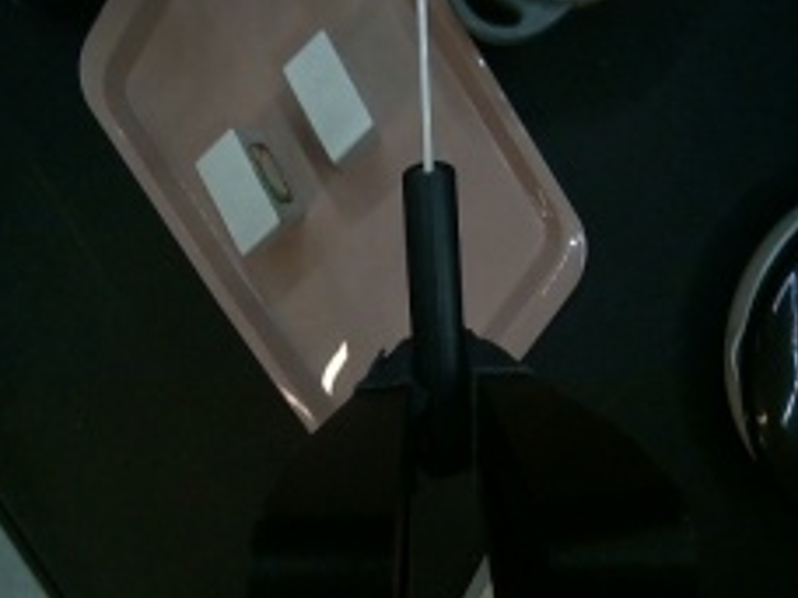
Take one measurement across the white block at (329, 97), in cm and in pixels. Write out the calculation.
Physical size ≈ 2.0 cm
Edge pixels: (307, 110), (353, 85)
Apparent size = √((353 - 307)² + (110 - 85)²) = 52 px
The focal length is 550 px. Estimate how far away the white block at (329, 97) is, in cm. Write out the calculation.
Distance = focal length · physical size / apparent size = 550 · 2.0 / 52 = 21.2 cm
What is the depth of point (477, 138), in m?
0.252
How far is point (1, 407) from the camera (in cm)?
28.5
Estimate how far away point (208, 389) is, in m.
0.276
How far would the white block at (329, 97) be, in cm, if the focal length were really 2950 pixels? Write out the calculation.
Distance = focal length · physical size / apparent size = 2950 · 2.0 / 52 = 113.5 cm
